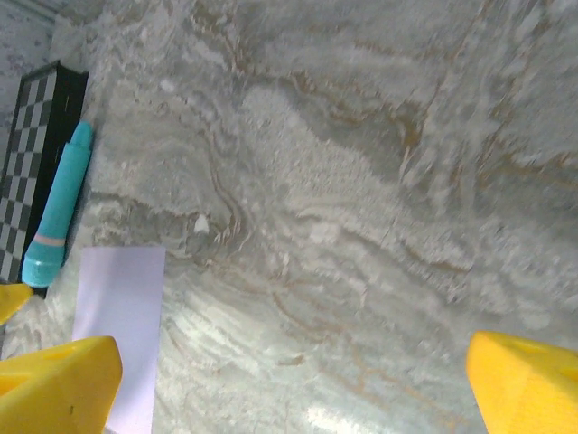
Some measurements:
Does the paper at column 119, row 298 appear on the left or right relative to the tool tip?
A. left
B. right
A
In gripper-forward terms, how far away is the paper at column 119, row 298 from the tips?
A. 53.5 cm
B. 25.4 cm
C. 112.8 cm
B
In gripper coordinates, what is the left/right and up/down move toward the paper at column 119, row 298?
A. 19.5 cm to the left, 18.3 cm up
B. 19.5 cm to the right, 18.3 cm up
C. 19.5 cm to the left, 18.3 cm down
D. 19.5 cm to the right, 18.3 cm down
C
